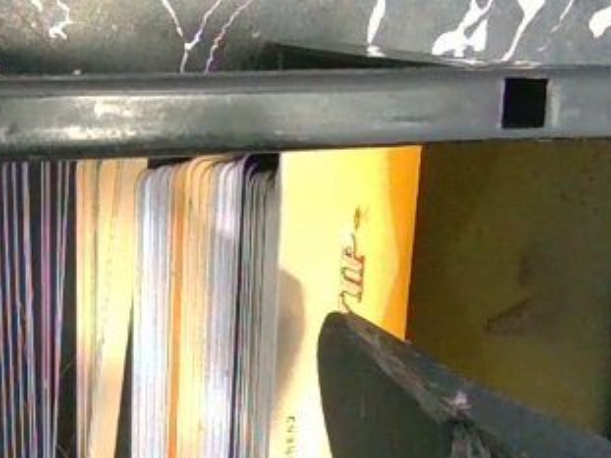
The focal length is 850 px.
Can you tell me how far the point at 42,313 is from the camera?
148mm

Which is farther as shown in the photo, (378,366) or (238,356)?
(238,356)

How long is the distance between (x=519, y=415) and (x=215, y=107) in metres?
0.050

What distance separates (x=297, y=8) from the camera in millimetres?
191

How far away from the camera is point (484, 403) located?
0.338ft

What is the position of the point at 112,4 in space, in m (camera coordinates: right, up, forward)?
(-0.040, 0.047, 0.174)

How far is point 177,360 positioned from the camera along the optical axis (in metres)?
0.162

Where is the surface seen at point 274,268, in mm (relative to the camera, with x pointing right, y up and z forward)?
(-6, -7, 157)

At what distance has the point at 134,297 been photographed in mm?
156

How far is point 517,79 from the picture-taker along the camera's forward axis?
0.406ft

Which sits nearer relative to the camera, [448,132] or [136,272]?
[448,132]

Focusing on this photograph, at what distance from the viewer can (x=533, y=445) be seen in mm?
89

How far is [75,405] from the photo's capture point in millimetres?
155

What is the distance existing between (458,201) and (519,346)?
3.0 cm

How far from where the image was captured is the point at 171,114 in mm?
106

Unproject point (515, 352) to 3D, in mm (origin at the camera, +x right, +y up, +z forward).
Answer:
(37, -23, 169)

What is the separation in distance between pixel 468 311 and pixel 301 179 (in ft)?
0.152

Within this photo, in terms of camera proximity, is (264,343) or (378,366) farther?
(264,343)

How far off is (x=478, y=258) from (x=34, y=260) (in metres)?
0.085

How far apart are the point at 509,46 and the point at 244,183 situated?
3.51 inches

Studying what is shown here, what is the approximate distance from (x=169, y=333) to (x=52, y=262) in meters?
0.027
